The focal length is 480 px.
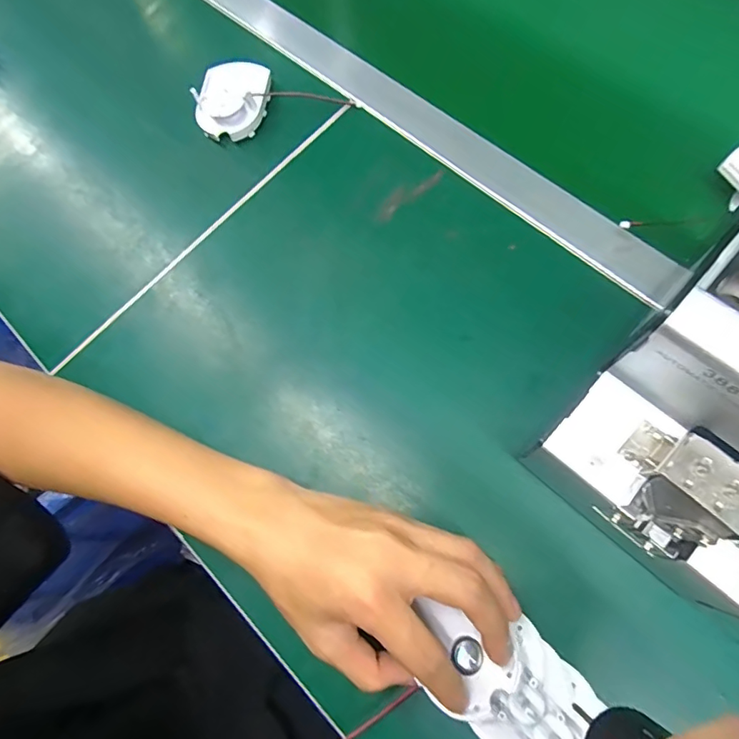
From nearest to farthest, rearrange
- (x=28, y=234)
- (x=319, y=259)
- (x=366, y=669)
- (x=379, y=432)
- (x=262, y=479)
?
(x=366, y=669) < (x=262, y=479) < (x=379, y=432) < (x=319, y=259) < (x=28, y=234)

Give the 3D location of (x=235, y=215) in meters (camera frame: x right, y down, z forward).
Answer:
(-0.114, -0.131, 0.410)

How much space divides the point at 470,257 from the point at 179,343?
0.787 feet

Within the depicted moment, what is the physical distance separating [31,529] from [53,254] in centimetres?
25.8

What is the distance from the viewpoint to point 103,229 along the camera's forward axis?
0.42 meters

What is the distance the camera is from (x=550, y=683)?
0.28 m

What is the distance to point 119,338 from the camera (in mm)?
391

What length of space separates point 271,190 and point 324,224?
0.200ft

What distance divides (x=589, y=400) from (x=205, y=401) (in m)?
0.27

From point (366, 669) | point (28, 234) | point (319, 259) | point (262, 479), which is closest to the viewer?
point (366, 669)

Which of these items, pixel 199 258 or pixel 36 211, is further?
pixel 36 211

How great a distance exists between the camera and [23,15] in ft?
1.73

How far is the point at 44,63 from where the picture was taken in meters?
0.51

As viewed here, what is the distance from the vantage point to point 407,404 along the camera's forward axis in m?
0.35

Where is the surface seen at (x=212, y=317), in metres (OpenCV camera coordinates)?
(-0.126, -0.042, 0.385)

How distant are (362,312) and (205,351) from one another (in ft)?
0.42

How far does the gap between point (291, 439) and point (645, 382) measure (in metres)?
0.23

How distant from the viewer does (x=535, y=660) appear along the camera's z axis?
28.2cm

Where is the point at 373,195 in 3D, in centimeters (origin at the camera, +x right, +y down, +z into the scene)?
(0.3, -14.5, 40.0)

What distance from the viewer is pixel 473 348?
1.180ft

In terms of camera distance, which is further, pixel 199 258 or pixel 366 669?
pixel 199 258

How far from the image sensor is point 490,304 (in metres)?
0.37

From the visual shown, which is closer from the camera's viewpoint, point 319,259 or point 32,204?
point 319,259
